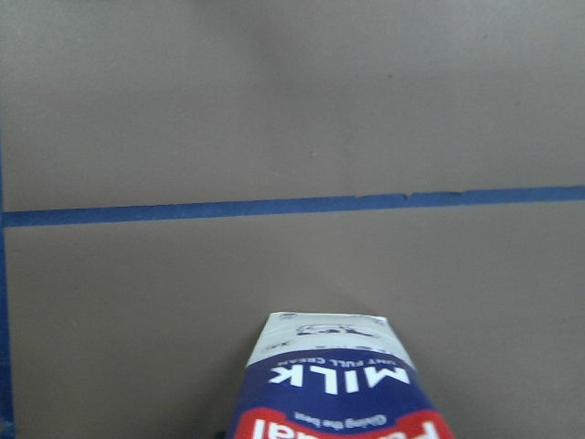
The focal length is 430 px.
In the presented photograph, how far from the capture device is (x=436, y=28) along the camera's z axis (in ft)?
0.918

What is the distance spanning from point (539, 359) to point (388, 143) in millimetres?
177

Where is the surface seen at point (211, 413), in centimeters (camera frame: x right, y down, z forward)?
(-5.3, 12.6, 27.9)

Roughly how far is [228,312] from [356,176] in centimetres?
12.3

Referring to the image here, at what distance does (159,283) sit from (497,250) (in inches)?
8.83

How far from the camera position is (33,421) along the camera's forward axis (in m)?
0.277

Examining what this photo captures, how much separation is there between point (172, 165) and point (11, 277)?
12.8 cm

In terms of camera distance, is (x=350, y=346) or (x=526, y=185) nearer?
(x=350, y=346)

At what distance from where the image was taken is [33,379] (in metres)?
0.277

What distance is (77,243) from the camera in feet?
0.907

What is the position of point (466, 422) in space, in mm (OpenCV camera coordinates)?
(116, 134, 283)

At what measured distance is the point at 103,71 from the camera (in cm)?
27.6

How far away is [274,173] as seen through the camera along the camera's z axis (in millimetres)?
279

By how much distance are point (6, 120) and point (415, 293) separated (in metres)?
0.290

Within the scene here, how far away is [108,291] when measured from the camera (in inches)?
10.92

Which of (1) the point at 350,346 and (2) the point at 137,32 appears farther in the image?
(2) the point at 137,32

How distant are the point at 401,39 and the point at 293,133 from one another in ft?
0.308

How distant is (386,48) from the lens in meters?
0.279

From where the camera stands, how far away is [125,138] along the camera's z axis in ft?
0.908

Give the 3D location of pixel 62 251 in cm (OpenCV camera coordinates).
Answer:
(-15.0, 1.9, 27.6)
